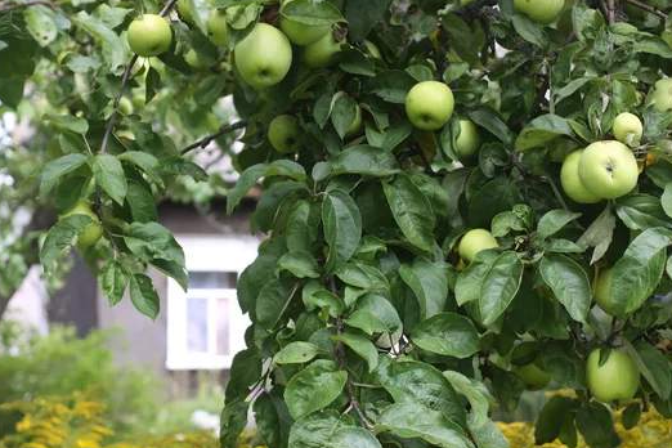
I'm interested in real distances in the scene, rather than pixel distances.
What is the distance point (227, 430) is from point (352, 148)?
53 centimetres

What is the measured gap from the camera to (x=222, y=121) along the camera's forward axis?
4.17 meters

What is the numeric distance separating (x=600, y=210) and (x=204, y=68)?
39.5 inches

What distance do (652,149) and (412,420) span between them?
519 millimetres

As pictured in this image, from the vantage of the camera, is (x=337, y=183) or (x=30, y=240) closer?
(x=337, y=183)

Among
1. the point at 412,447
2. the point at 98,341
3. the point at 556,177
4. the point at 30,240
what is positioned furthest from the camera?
the point at 98,341

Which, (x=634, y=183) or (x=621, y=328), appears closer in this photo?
(x=634, y=183)

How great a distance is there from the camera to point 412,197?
51.9 inches

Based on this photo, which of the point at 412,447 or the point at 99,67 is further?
the point at 99,67

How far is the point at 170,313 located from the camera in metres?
7.78

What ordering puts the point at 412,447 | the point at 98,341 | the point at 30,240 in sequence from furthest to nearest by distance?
the point at 98,341
the point at 30,240
the point at 412,447

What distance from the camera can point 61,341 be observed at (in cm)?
630

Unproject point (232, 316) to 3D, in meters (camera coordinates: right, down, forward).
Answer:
(-0.97, 0.86, 8.23)

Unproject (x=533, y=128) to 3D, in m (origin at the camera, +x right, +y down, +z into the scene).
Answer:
(0.28, -0.14, 1.25)

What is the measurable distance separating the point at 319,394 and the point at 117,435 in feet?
12.8

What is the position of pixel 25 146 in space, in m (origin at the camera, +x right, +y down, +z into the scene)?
(-1.60, -0.40, 4.57)

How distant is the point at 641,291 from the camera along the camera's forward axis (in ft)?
3.82

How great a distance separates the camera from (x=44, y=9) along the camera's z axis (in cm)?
115

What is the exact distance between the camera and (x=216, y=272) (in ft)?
25.4

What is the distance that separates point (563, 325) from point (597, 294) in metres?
0.08

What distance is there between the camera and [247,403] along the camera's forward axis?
1440 mm

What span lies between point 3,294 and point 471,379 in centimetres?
304

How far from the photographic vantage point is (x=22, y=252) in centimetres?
395
